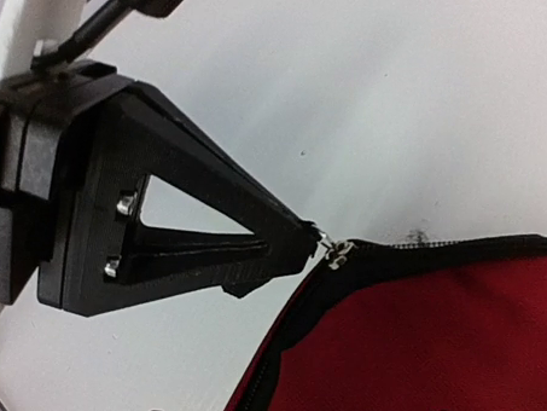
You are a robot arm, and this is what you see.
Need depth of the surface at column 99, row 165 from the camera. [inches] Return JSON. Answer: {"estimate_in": 3.9}
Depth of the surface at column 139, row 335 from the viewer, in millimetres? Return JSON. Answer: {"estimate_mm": 295}
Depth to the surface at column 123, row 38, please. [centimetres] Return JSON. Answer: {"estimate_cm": 47.3}
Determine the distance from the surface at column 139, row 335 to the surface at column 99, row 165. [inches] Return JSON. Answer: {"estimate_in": 9.1}
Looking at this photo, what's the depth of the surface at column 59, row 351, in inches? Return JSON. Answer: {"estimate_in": 12.1}
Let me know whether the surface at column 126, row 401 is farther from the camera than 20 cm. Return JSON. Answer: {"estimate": true}
